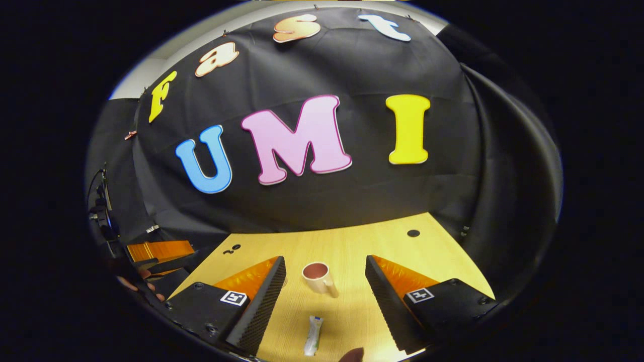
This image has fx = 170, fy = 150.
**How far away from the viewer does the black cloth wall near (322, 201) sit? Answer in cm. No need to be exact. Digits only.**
67

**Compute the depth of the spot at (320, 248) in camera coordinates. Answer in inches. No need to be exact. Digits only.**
25

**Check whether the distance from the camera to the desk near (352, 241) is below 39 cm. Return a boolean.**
false

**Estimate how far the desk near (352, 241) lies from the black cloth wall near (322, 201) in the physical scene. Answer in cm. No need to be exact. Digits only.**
24

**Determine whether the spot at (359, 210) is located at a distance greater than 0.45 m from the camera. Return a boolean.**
true

